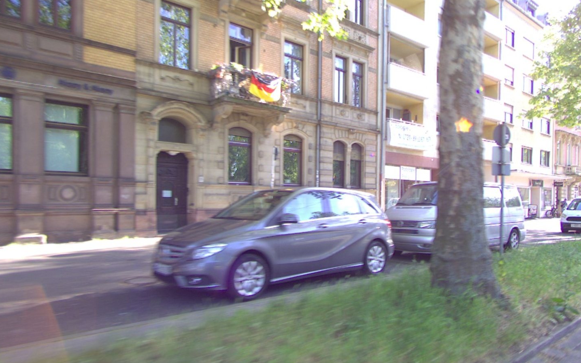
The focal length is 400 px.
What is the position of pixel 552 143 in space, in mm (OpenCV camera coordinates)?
(22885, -3204, 35403)

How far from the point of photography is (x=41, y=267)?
25.1ft

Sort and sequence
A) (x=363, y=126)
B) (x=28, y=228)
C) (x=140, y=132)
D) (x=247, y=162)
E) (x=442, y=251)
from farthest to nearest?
(x=363, y=126)
(x=247, y=162)
(x=140, y=132)
(x=28, y=228)
(x=442, y=251)

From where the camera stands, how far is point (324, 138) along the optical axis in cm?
1748

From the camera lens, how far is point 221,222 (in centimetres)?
568

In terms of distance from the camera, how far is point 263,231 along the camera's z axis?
5530 mm

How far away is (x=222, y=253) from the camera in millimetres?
5136

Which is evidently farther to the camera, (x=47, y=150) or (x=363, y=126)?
(x=363, y=126)

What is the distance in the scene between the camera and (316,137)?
17418mm

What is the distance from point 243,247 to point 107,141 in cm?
849

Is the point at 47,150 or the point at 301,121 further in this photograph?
the point at 301,121

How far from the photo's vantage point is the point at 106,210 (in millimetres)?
11828

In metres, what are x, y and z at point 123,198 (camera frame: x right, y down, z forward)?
(-5.09, 0.51, 12.23)

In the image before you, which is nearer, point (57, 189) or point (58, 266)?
point (58, 266)

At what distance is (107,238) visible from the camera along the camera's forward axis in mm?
11692

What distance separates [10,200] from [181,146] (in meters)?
5.02

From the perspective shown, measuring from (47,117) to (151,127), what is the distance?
283cm

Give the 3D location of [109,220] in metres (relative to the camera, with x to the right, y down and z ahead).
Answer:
(-5.40, 1.13, 11.93)

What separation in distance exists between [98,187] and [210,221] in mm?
7532

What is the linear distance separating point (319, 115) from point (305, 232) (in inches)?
470

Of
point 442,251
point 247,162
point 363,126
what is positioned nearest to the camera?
point 442,251

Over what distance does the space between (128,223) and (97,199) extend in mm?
1116

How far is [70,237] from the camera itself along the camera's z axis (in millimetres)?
11376
